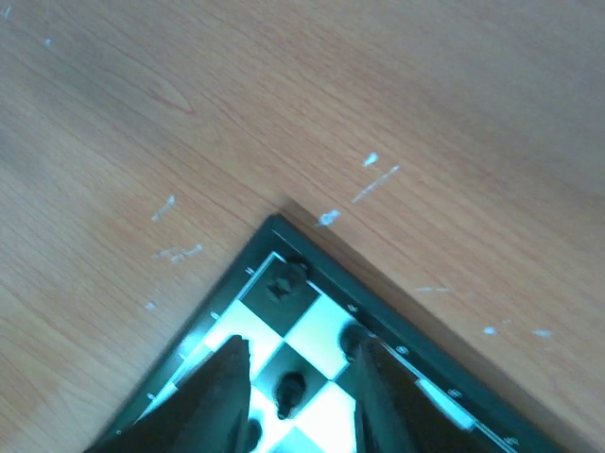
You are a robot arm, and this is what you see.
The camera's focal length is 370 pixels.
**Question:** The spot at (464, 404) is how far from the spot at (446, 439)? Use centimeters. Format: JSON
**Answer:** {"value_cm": 14.7}

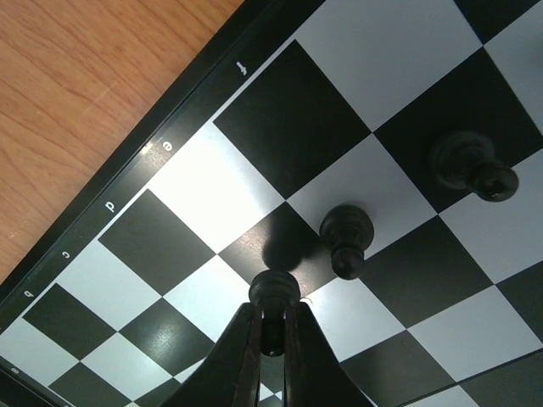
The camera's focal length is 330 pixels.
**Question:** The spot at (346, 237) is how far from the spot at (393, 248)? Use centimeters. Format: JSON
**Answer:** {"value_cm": 2.3}

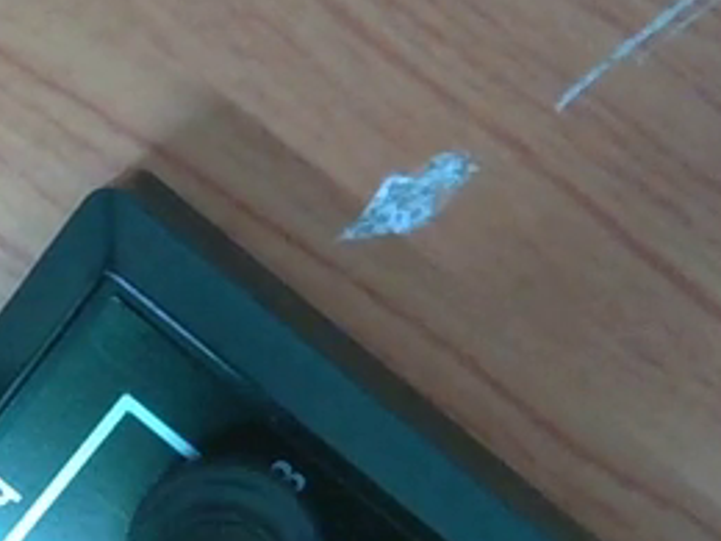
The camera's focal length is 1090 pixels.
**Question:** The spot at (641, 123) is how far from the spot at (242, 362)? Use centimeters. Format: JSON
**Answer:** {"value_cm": 4.4}

